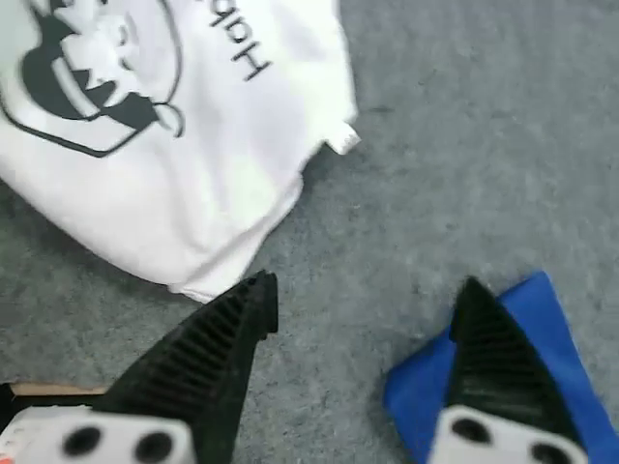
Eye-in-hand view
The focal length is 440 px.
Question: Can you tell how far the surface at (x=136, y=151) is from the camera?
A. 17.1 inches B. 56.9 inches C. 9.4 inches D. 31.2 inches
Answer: C

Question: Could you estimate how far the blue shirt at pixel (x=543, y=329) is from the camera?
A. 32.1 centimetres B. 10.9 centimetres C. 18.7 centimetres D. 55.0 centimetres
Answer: A

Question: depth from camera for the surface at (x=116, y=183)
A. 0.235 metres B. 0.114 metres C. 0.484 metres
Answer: A

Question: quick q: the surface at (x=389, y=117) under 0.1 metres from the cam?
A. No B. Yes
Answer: A

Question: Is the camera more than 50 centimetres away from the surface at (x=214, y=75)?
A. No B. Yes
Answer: A

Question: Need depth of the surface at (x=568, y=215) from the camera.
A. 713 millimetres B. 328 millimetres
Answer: B

